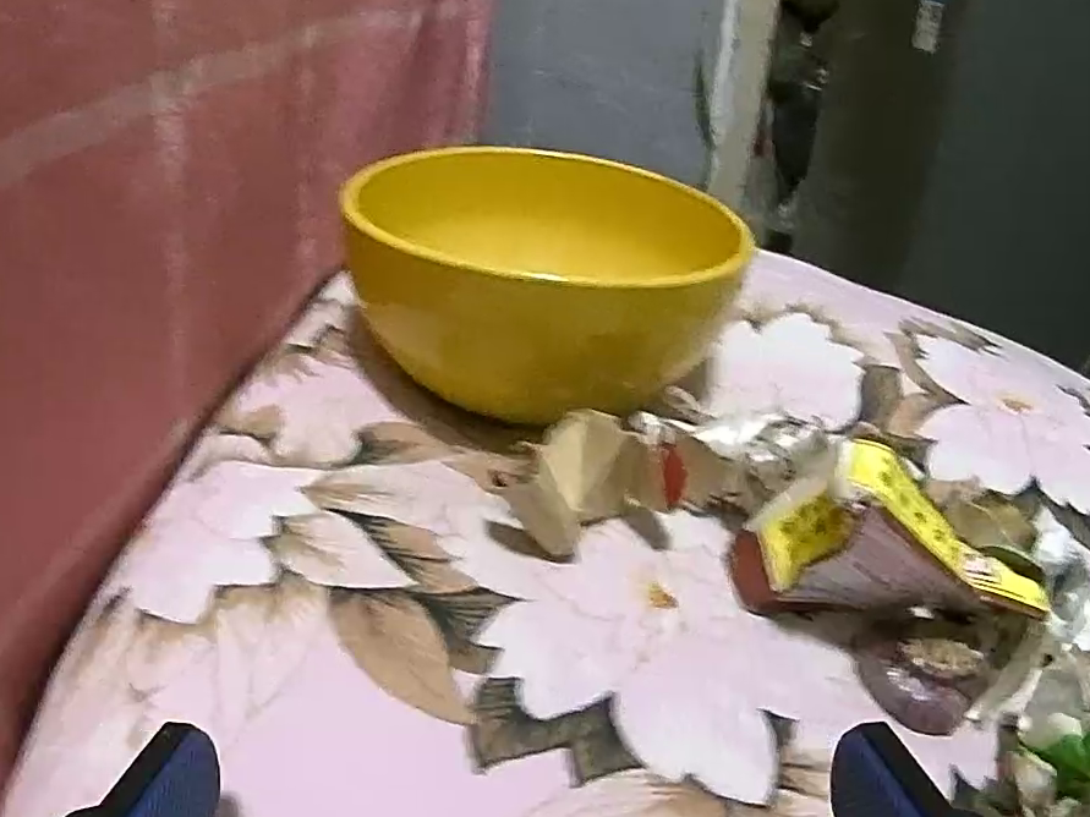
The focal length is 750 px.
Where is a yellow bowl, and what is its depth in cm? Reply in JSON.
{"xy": [537, 288], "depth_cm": 18.6}
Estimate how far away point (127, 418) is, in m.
0.177
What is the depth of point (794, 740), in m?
0.154
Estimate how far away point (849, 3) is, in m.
1.044
